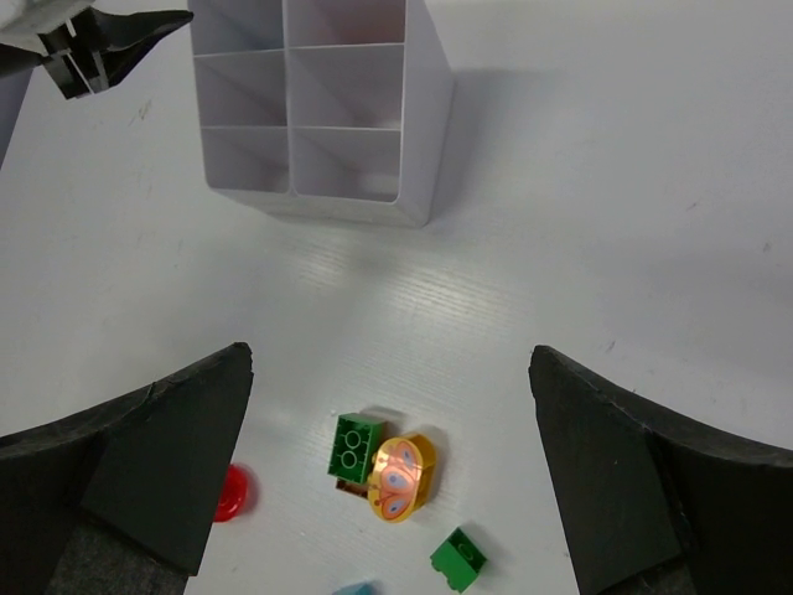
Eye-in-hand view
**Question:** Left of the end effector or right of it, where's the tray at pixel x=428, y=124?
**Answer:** right

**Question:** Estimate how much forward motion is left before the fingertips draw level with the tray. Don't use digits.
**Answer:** twenty-six centimetres

